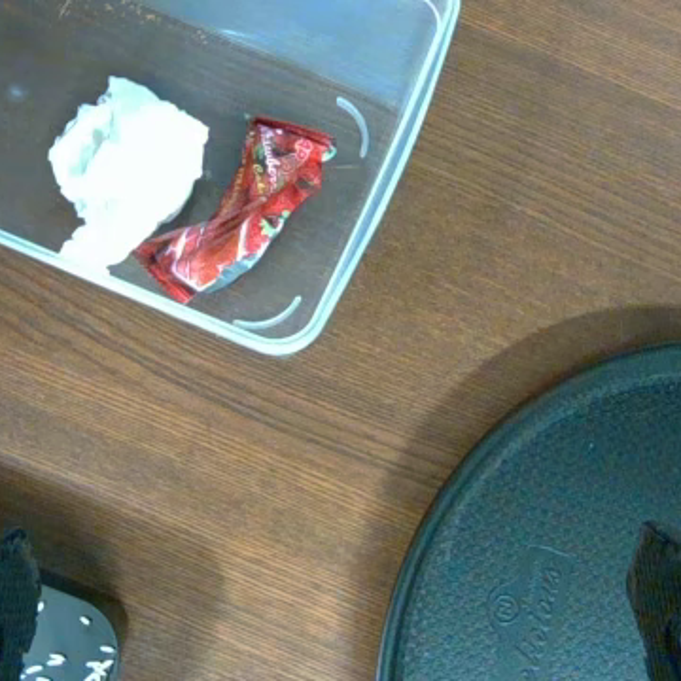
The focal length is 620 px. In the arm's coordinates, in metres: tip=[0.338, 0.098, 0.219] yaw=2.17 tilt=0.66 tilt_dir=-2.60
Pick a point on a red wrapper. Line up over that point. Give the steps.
Red wrapper: pixel (195, 258)
Going straight down, the gripper lands at: (315, 493)
Error right in the image ≈ -0.060 m
Error up in the image ≈ 0.112 m
Image right, in the arm's axes = (cos(yaw), sin(yaw)) = (cos(2.17), sin(2.17)) = (-0.564, 0.826)
Image up, in the arm's axes = (-sin(yaw), cos(yaw)) = (-0.826, -0.564)
Move = error right × image right + error up × image up = -0.060 × (-0.564, 0.826) + 0.112 × (-0.826, -0.564) = (-0.059, -0.113) m
New position = tip + move = (0.338, 0.098) + (-0.059, -0.113) = (0.279, -0.015) m
Length of the move = √((-0.059)² + (-0.113)²) = 0.127 m
Already lined up (within 0.02 m)? 0.127 ≥ 0.02, so no
